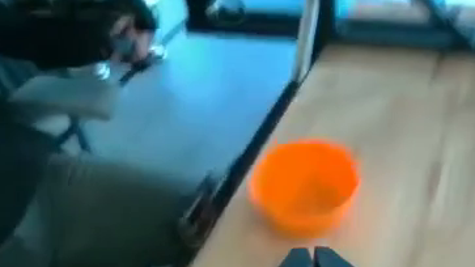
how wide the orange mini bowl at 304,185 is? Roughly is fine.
My estimate is 12 cm.

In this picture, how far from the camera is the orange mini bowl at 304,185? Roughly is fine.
Close to 51 cm.

